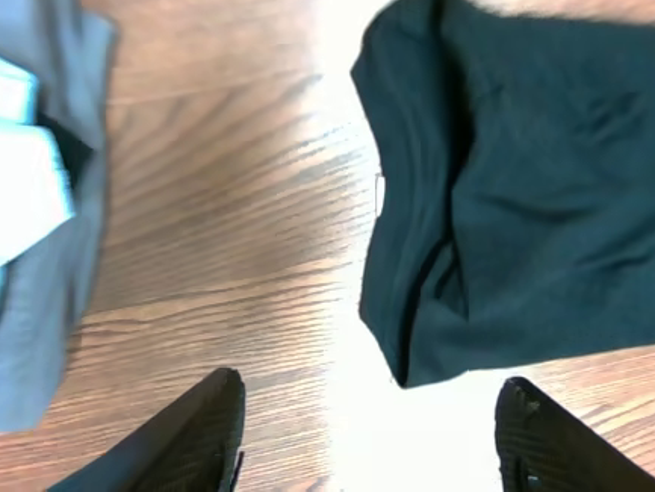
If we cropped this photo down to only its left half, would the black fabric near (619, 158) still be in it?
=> no
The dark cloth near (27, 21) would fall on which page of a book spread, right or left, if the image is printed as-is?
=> left
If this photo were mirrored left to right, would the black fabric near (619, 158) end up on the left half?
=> yes
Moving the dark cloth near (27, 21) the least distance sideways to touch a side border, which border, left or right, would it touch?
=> left
